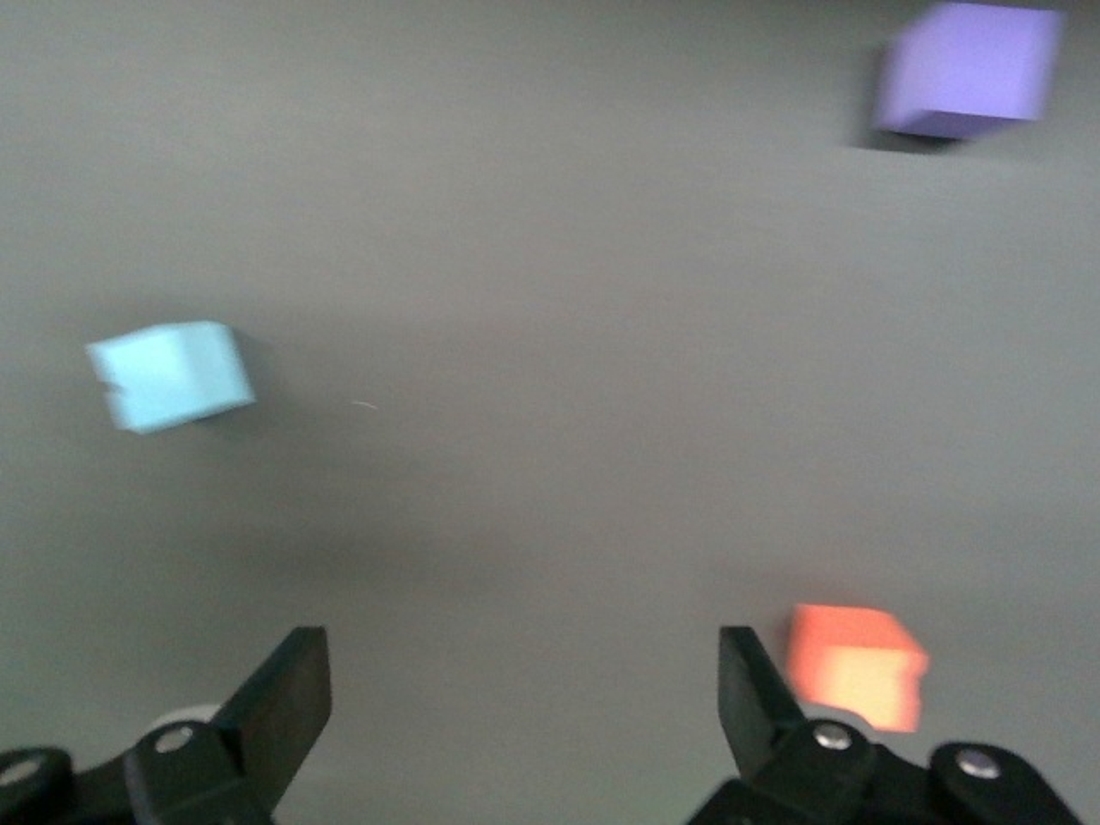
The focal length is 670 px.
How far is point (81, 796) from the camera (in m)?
0.102
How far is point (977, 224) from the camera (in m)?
0.464
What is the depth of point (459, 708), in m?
0.562
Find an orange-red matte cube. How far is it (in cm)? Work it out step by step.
Location: (858, 660)
Edge pixels: (848, 713), (865, 609)
Span in pixels = √((865 − 848)² + (713 − 609)²) = 105 px
Real span ≈ 8.0 cm
Distance = focal length × real span / span in pixels = 670 × 8.0 / 105 = 51.0 cm
